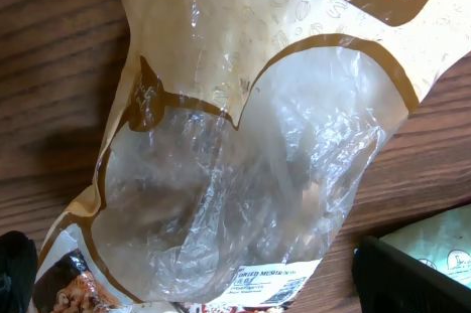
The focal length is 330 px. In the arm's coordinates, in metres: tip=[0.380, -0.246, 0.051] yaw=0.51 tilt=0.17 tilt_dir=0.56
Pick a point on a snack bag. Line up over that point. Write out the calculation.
Snack bag: at (240, 175)
Going straight down, the gripper lands at: (178, 209)
Gap right in the picture ≈ 0.022 m
Gap up in the picture ≈ 0.011 m
Picture right, in the arm's axes = (cos(yaw), sin(yaw)) = (cos(0.51), sin(0.51)) = (0.873, 0.488)
Picture up, in the arm's axes = (-sin(yaw), cos(yaw)) = (-0.488, 0.873)
Move = gap right × picture right + gap up × picture up = 0.022 × (0.873, 0.488) + 0.011 × (-0.488, 0.873) = (0.014, 0.020) m
Target = tip + move = (0.380, -0.246) + (0.014, 0.020) = (0.394, -0.226) m
Length of the move = √(0.014² + 0.020²) = 0.024 m
Already lined up (within 0.02 m)? 0.024 ≥ 0.02, so no
